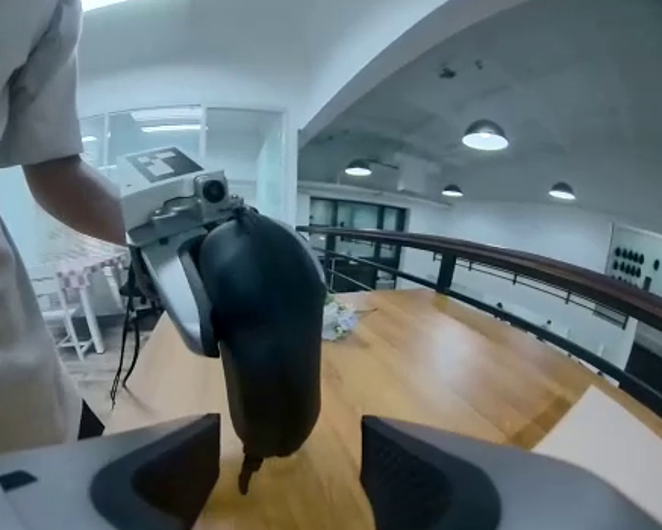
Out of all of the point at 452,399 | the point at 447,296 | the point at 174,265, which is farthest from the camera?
the point at 447,296

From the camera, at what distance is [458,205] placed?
5.373m

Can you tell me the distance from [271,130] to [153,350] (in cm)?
289.3

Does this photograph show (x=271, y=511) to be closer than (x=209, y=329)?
No

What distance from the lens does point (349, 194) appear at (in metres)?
5.042

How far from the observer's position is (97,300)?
172.6 cm

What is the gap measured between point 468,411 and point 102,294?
10.089 feet

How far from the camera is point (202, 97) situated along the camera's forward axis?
1.958 m

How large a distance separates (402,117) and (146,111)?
11.585 ft

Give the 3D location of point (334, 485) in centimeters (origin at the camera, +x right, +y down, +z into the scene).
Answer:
(1.4, 22.0, 17.1)

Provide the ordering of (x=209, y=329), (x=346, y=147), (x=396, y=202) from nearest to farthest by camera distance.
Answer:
(x=209, y=329) → (x=346, y=147) → (x=396, y=202)

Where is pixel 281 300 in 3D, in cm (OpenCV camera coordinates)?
(-2.2, 1.6, 10.1)

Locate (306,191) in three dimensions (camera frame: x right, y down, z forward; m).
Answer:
(-0.473, -1.548, 4.780)

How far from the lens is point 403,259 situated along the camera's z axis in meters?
5.773

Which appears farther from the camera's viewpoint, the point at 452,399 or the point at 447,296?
the point at 447,296

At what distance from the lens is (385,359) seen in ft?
1.383

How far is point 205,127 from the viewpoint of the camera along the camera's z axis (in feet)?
6.857

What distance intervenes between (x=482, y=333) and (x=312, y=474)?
1.931 feet

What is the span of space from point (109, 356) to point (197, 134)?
2.434m

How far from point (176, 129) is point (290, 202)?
1.530m

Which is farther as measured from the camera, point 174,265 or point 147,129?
point 147,129

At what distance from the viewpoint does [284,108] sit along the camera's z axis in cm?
229.8

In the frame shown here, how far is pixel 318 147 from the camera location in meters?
4.261
